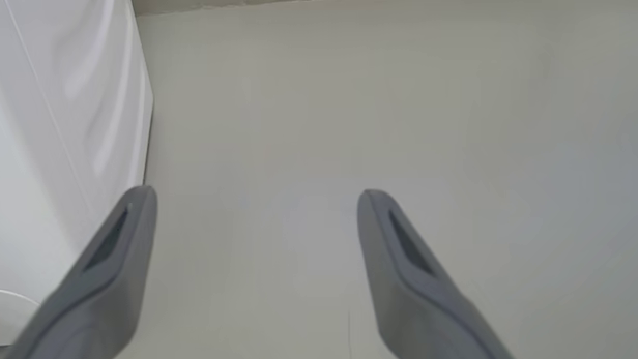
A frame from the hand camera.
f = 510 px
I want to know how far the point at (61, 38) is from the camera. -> 0.371 metres.
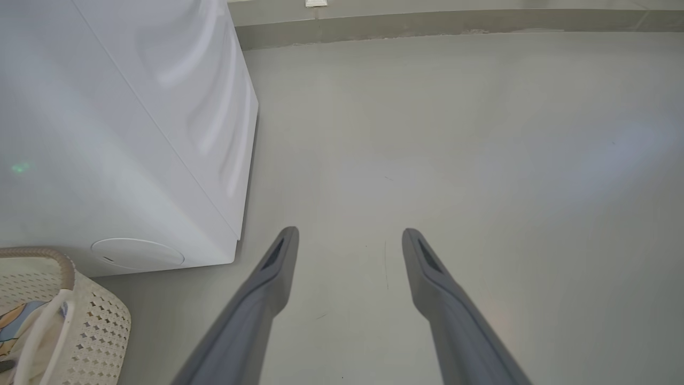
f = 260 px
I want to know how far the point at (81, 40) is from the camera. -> 0.166 metres.
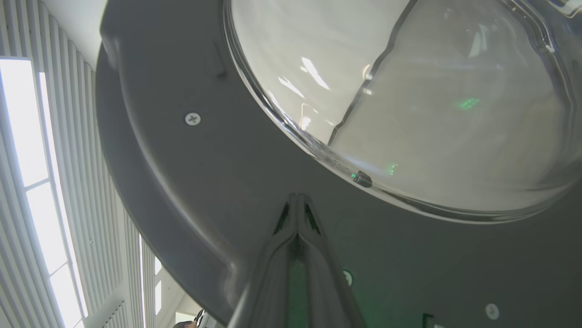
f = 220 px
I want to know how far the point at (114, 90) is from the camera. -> 0.094 metres.
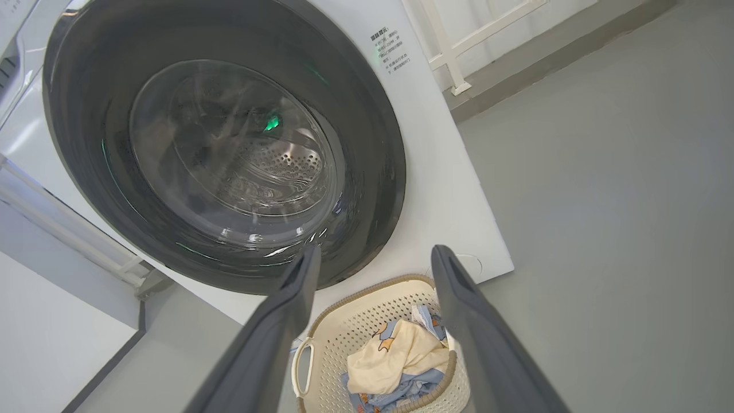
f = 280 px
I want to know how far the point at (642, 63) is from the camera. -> 0.780 metres.
